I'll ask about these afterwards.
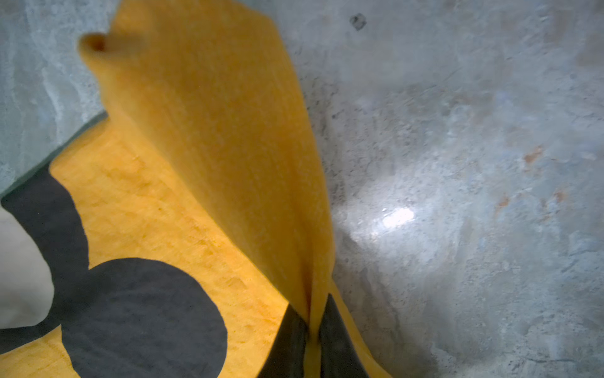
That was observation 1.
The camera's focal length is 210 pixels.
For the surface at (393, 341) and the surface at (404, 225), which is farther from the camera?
surface at (393, 341)
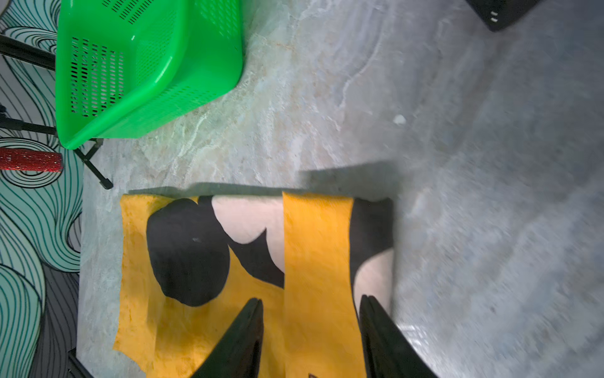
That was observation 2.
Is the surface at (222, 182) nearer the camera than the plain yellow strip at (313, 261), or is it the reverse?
plain yellow strip at (313, 261)
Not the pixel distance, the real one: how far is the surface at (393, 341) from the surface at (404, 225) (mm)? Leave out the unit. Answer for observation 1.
89
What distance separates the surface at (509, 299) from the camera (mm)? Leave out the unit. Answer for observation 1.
141
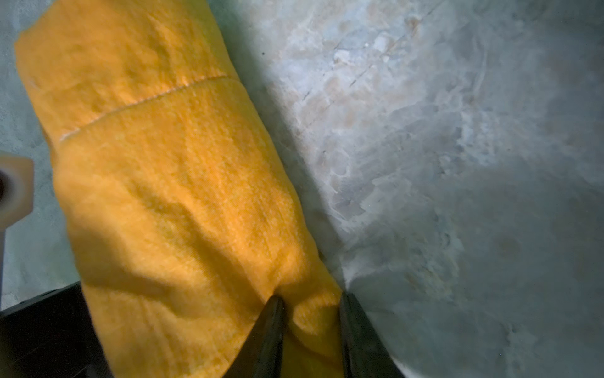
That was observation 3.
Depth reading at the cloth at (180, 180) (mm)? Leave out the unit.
85
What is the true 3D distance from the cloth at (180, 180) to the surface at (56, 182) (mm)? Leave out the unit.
51
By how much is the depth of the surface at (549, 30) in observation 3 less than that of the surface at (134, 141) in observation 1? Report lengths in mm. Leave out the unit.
49
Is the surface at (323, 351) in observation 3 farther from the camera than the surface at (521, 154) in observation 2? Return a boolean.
false
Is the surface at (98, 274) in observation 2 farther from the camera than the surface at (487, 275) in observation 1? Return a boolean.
true
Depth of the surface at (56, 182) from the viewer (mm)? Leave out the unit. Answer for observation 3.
86
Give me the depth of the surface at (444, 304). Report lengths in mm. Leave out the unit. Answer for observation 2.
155
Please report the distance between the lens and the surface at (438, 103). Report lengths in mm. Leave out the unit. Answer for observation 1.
110
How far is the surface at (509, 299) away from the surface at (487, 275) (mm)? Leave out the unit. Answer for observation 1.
24
